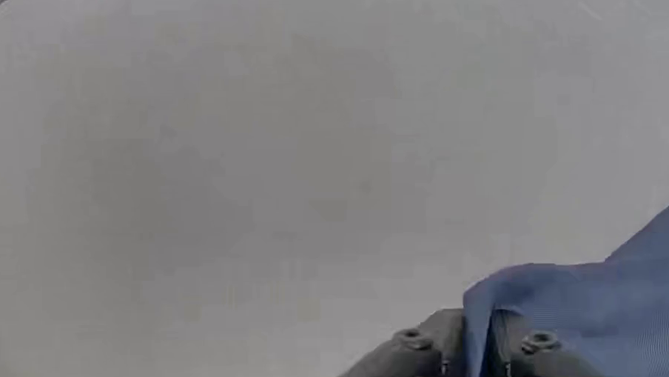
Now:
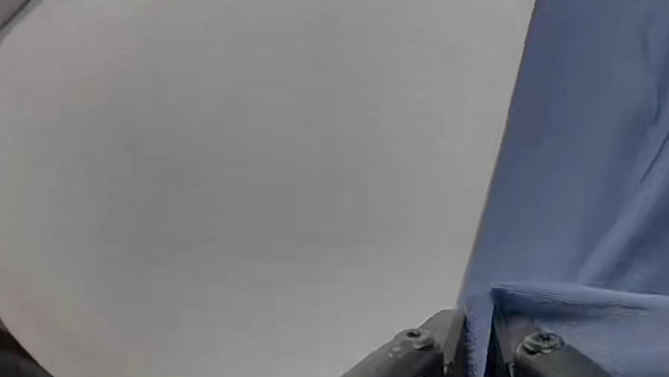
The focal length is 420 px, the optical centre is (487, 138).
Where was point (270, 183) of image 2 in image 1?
[171, 202]
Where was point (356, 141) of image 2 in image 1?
[263, 171]
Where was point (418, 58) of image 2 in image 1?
[353, 88]
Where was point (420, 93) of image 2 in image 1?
[344, 127]
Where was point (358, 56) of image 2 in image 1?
[293, 80]
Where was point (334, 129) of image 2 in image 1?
[245, 154]
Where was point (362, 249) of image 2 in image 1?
[239, 290]
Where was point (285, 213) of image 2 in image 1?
[176, 236]
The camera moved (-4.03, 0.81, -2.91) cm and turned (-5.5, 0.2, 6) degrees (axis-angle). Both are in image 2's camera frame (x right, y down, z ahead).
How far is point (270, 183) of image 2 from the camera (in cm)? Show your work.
Same point in image 1: (171, 202)
Lens distortion: too large to triangulate
Depth by eye ≈ 19.9 cm
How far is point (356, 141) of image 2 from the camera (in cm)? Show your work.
Same point in image 1: (263, 171)
Lens distortion: too large to triangulate
Depth by eye ≈ 22.2 cm
